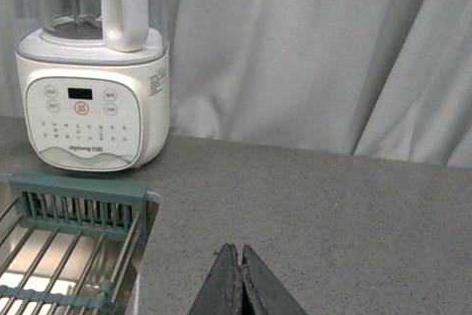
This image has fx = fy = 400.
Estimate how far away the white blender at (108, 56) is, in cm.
49.5
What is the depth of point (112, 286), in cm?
42.7
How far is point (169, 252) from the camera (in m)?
0.448
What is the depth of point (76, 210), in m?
0.557
